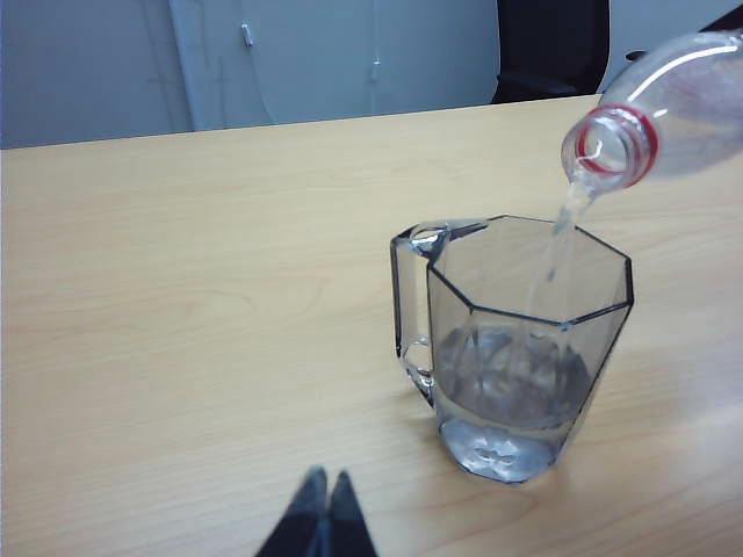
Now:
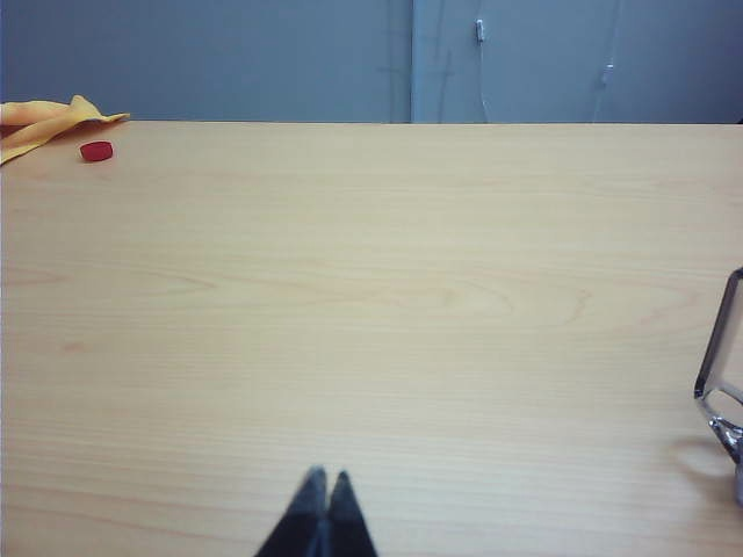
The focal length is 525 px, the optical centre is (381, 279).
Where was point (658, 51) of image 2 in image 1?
[415, 46]
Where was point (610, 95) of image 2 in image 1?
[382, 90]
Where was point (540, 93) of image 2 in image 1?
[319, 92]
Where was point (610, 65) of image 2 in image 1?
[376, 62]
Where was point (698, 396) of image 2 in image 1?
[399, 353]
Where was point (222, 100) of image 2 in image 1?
out of view
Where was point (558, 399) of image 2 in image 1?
[292, 385]
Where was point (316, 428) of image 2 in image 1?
[29, 483]
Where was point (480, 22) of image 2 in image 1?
[245, 27]
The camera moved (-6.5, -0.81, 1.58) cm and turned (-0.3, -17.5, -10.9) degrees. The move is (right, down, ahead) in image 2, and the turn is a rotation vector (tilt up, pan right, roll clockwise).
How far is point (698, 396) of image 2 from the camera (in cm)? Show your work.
In image 1: (399, 353)
Lens distortion: small
With the camera's turn undone = (399, 353) rotated by (0.3, 17.5, 10.9) degrees = (550, 372)
Parallax in x = 550 - 698 = -148 px
Pixels from centre = 550 - 381 = 169 px
Depth = (focal length * move right - pixels from centre * move ahead) / parallax = (525 * (-6.5) - 169 * 1.58) / (-148) = (-3412.5 - 267.02) / (-148) = -3679.52 / (-148) = 24.9 cm
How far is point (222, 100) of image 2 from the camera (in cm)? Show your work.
In image 1: out of view, so can't triangulate
Depth by eye: about 185.4 cm
